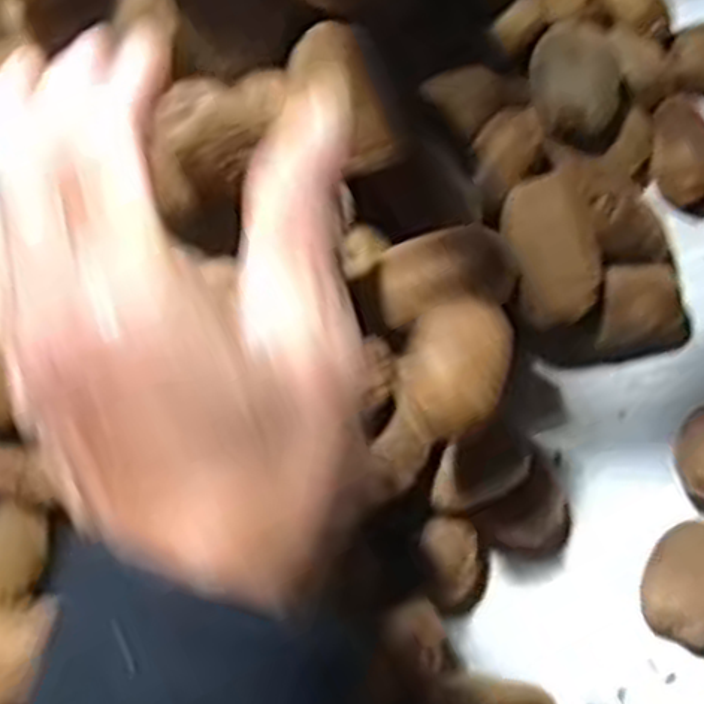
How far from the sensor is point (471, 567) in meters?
0.567

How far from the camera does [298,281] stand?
268mm

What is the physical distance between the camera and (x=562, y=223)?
58.1 centimetres

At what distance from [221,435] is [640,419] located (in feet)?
1.376

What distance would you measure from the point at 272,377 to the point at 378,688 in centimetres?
30.7

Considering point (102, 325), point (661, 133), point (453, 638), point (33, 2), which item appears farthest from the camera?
point (661, 133)

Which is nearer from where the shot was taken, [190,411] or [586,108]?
[190,411]

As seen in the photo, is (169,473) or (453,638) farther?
(453,638)

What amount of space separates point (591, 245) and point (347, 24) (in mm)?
194

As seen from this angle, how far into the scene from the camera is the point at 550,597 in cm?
59.0

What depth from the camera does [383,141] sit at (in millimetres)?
482

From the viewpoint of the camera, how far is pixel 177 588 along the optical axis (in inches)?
10.26

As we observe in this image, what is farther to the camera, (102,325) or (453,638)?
(453,638)

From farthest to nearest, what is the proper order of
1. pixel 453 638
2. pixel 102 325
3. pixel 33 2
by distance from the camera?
pixel 453 638, pixel 33 2, pixel 102 325

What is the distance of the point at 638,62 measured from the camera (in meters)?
0.661

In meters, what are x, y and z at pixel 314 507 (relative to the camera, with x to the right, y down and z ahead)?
(-0.009, 0.037, 0.263)

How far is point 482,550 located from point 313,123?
1.183ft

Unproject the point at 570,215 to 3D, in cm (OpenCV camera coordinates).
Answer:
(11.6, -7.2, 58.2)

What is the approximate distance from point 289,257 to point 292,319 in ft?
0.050

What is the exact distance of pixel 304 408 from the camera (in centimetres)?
26.3

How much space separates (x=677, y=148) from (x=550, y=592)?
265 mm

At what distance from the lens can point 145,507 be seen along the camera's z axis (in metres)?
0.260

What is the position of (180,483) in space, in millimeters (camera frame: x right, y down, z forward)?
(-39, 30, 254)
